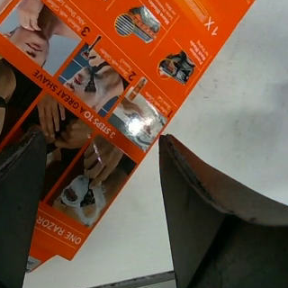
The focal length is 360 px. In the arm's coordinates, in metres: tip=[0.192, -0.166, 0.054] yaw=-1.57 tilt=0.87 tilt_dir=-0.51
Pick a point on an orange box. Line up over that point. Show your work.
Orange box: at (73, 59)
Going straight down, the gripper lands at: (88, 132)
Error right in the picture ≈ -0.008 m
Error up in the picture ≈ 0.034 m
Picture right, in the arm's axes = (cos(yaw), sin(yaw)) = (cos(-1.57), sin(-1.57)) = (0.001, -1.000)
Picture up, in the arm's axes = (-sin(yaw), cos(yaw)) = (1.000, 0.001)
Move = error right * picture right + error up * picture up = -0.008 * (0.001, -1.000) + 0.034 * (1.000, 0.001) = (0.034, 0.008) m
Goal = tip + move = (0.192, -0.166) + (0.034, 0.008) = (0.226, -0.158) m
Length of the move = sqrt(0.034^2 + 0.008^2) = 0.035 m
Already lined up (within 0.02 m)? 0.035 >= 0.02, so no
